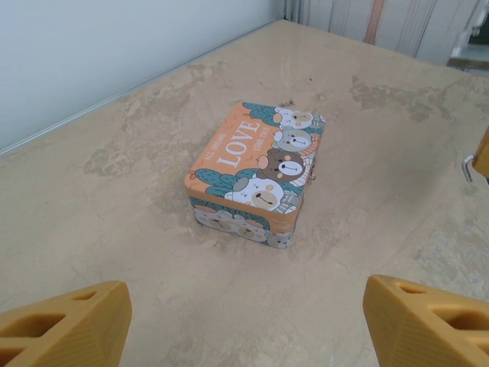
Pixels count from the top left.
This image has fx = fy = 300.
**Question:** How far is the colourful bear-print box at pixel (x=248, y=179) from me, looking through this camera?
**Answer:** 33.1 cm

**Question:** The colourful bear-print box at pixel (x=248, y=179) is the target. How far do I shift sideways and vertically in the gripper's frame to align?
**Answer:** 0.2 cm to the right; 7.0 cm down

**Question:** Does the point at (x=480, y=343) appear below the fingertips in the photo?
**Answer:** yes

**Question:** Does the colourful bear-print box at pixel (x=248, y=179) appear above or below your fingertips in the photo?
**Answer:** above

